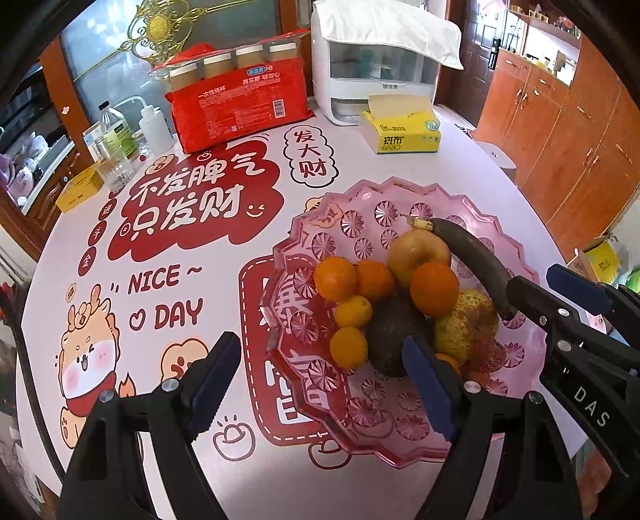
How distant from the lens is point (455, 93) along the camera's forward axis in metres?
2.014

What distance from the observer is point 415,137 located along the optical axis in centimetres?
36.2

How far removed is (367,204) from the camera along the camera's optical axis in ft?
0.827

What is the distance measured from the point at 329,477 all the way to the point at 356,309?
0.160 meters

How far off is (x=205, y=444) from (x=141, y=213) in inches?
14.95

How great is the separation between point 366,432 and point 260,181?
0.357m

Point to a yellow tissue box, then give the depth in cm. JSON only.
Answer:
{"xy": [402, 128], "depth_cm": 35.5}

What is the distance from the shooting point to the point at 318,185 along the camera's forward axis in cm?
34.8

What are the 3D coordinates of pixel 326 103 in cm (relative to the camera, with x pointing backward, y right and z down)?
(-40.1, 1.6, -32.8)

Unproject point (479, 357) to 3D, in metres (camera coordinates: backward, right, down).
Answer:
(-0.154, 0.126, 0.067)

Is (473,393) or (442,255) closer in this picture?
(473,393)

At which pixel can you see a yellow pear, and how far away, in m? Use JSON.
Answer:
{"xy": [466, 324], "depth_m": 0.172}

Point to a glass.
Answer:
[117,173]

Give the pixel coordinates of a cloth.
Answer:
[383,25]

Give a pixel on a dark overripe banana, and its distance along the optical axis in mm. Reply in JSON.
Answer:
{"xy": [472, 256], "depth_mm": 211}

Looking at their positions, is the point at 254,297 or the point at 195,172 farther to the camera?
the point at 195,172

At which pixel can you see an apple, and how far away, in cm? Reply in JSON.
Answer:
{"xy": [416, 250], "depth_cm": 21.0}

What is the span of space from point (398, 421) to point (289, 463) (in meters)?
0.108

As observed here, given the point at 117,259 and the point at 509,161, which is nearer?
the point at 117,259

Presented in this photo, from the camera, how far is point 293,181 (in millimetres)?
356

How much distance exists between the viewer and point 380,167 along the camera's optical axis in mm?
370

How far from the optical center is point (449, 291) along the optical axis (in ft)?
0.571

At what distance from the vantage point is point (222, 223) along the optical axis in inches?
12.47
